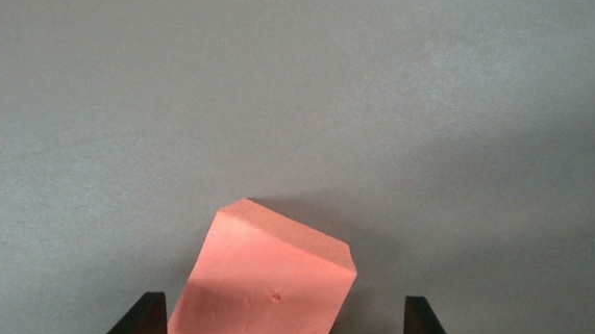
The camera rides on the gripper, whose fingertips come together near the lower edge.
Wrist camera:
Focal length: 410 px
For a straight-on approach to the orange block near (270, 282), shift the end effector 0.5 cm left and 2.1 cm up.
